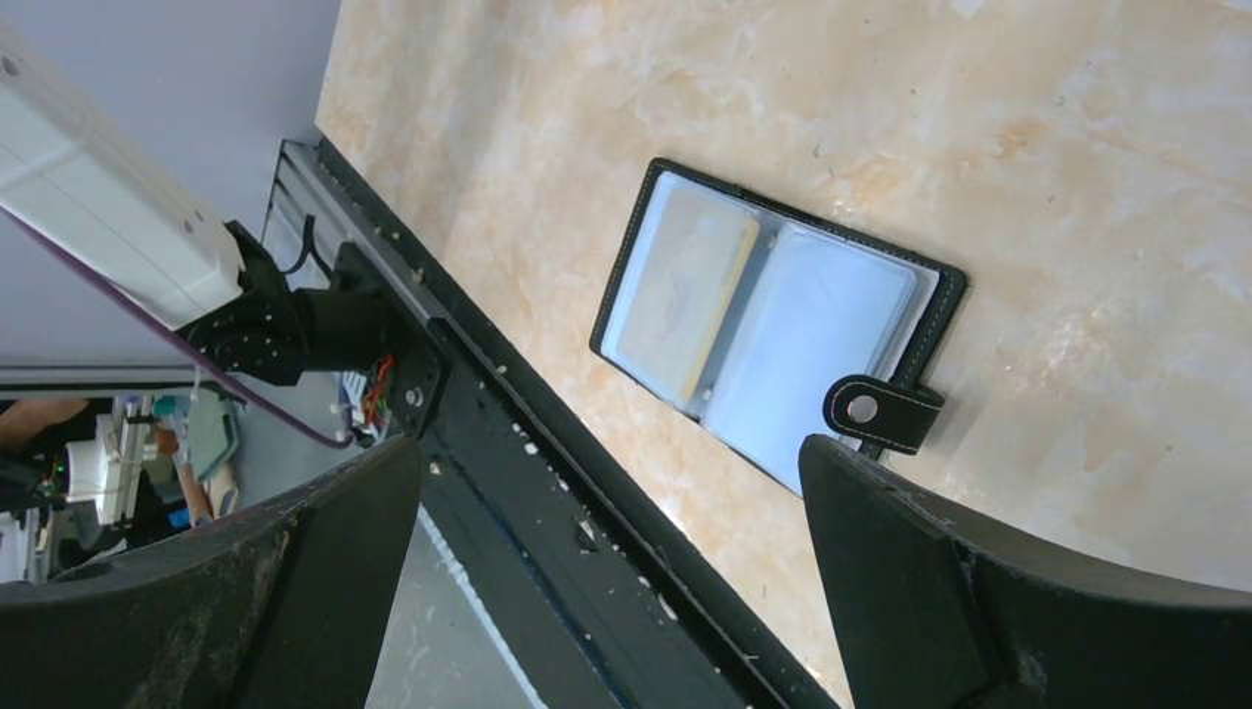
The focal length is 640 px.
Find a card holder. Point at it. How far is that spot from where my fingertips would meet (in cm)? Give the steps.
Where the fingertips would meet: pixel (609, 447), depth ≈ 14.9 cm
Card holder: pixel (766, 306), depth ≈ 26.2 cm
Ahead = object depth − fingertip depth = 26.2 − 14.9 = 11.3 cm
Right of the fingertips ≈ 6.1 cm
Down from the fingertips ≈ -4.2 cm
Straight-line distance = √(ahead² + right² + down²) = √(11.3² + 6.1² + (-4.2)²) = 13.5 cm
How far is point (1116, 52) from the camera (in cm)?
19.0
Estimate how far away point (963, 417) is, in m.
0.220
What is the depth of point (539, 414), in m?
0.389
